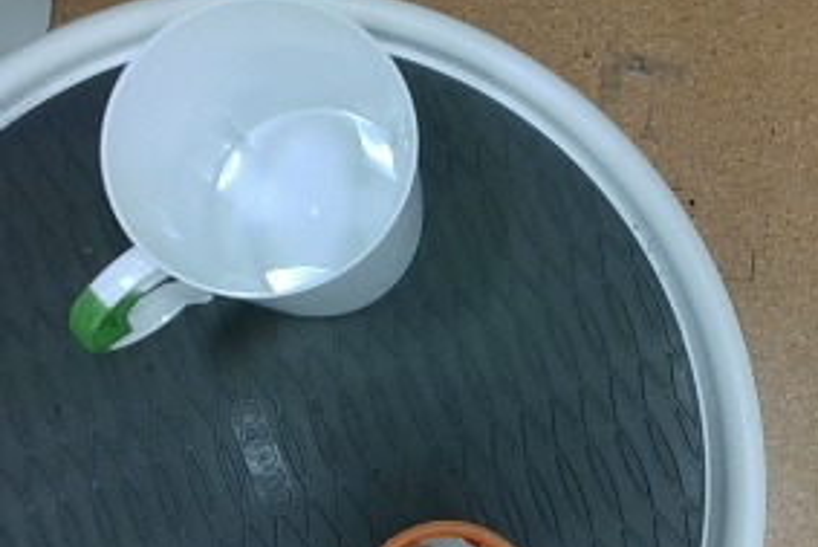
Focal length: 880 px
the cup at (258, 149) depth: 27.3 cm.
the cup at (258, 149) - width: 7.1 cm.
